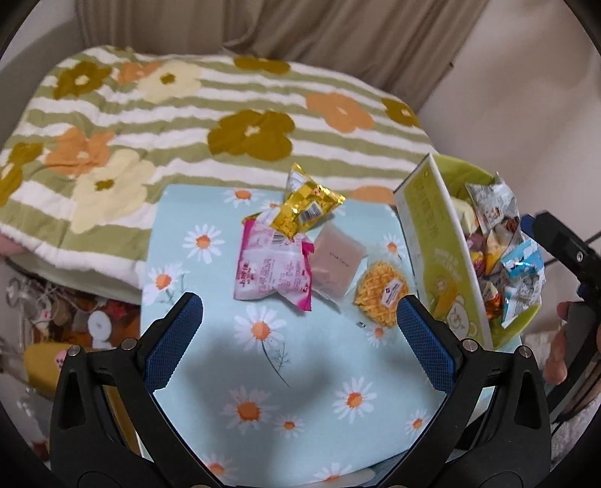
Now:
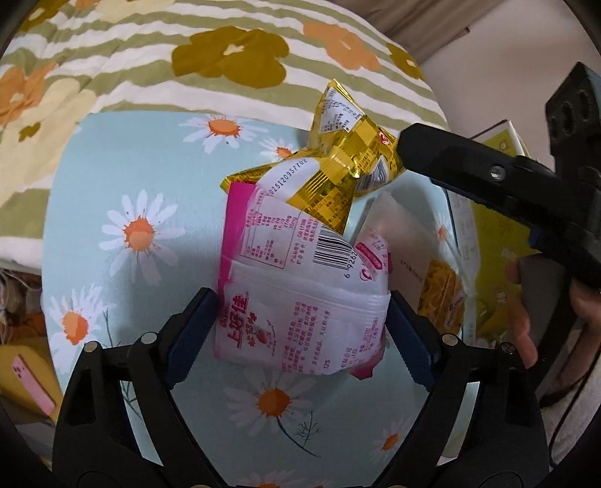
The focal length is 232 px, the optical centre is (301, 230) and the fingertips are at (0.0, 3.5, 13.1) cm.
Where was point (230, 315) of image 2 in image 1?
[241, 272]
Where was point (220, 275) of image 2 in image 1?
[239, 258]
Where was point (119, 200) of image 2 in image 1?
[193, 227]
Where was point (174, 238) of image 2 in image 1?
[219, 244]
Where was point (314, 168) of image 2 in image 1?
[278, 211]
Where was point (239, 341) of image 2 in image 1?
[244, 283]
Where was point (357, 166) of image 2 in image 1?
[297, 207]
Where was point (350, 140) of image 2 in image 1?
[295, 196]
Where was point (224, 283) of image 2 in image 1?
[240, 260]
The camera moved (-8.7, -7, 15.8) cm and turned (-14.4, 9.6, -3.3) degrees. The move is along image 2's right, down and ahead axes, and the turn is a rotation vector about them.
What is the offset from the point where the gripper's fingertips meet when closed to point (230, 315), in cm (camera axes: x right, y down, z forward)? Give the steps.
In image 1: (241, 272)
Lens distortion: small
With the camera's turn undone = (241, 272) rotated by (14.4, -9.6, 3.3) degrees = (197, 209)
Parallax in y = 209 - 315 = -106 px
Pixels from centre = 209 - 230 = -21 px
Depth = (focal length × move down - pixels from centre × move ahead) / parallax = (232 × (-7) - (-21) × 15.8) / (-106) = (-1624 - (-331.8)) / (-106) = -1292.2 / (-106) = 12.2 cm
Right of the camera ≈ -4.1 cm
Down from the camera ≈ 4.9 cm
From the fingertips = (right, down, depth) - fingertips = (-4.1, 4.9, 12.2) - (0.0, 3.5, 13.1) = (-4.1, 1.4, -0.9) cm
Is that point where the fingertips would close? maybe
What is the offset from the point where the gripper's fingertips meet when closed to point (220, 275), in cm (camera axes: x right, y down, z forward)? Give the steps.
In image 1: (239, 258)
Lens distortion: small
With the camera's turn undone = (239, 258) rotated by (14.4, -9.6, 3.3) degrees = (195, 194)
Parallax in y = 194 - 275 = -81 px
Pixels from centre = 194 - 230 = -36 px
Depth = (focal length × move down - pixels from centre × move ahead) / parallax = (232 × (-7) - (-36) × 15.8) / (-81) = (-1624 - (-568.8)) / (-81) = -1055.2 / (-81) = 13.0 cm
Right of the camera ≈ -4.8 cm
Down from the camera ≈ 2.7 cm
From the fingertips = (right, down, depth) - fingertips = (-4.8, 2.7, 13.0) - (0.0, 3.5, 13.1) = (-4.8, -0.8, -0.1) cm
Is that point where the fingertips would close? maybe
